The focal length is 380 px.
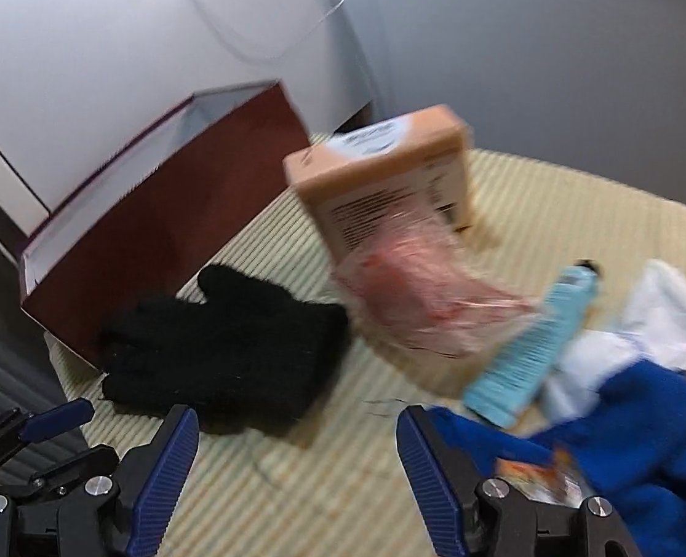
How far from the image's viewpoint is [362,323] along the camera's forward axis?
235 millimetres

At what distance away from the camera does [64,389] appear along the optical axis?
0.28m

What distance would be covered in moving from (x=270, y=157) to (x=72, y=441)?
26.41 inches

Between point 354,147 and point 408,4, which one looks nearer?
point 354,147

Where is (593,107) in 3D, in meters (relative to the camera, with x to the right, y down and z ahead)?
(0.405, -0.278, 0.464)

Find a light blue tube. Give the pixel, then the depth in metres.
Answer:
[534,341], 0.177 metres

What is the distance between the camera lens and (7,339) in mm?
430

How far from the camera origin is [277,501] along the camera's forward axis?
0.17m

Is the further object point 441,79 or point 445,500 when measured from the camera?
point 441,79

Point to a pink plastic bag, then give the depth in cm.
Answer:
(424, 292), 17.3 cm

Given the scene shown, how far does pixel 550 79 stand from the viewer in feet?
1.58

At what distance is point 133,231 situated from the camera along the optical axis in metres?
0.27

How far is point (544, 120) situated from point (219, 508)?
27.01 inches

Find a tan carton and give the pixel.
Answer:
(387, 187)

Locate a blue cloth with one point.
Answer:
(658, 476)

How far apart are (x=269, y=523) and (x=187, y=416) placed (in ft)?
0.36

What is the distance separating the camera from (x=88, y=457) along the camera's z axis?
14.8 centimetres

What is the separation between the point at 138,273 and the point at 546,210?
1.072 feet

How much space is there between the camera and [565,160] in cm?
57.0

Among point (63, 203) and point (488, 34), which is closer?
point (63, 203)

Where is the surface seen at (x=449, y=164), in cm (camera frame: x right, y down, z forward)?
(6.4, -6.8, 21.4)
